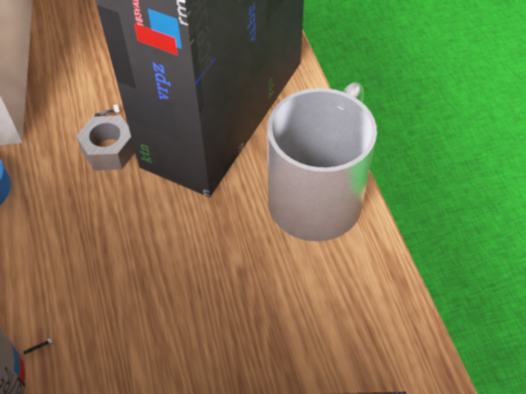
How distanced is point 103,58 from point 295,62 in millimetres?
171

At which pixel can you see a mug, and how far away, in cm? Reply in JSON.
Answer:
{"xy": [319, 143], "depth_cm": 50.9}

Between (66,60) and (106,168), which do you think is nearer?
(106,168)

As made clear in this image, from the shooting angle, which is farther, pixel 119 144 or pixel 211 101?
pixel 119 144

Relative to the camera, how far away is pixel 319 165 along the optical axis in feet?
1.74

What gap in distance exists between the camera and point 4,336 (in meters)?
0.41

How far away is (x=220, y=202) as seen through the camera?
51.5cm

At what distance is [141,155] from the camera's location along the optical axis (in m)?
0.52

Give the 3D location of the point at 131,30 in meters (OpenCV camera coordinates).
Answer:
(-0.079, -0.099, 0.405)

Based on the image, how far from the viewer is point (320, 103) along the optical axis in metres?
0.47

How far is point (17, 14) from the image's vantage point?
587mm

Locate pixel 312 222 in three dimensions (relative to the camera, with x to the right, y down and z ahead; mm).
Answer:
(35, 17, 473)

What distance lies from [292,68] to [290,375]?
0.27 meters

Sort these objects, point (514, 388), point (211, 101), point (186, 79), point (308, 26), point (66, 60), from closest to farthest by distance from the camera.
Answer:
point (186, 79)
point (211, 101)
point (66, 60)
point (514, 388)
point (308, 26)

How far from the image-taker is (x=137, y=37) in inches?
16.03

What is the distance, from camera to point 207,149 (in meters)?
0.47

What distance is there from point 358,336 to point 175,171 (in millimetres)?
181

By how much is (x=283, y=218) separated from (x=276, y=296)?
0.06m
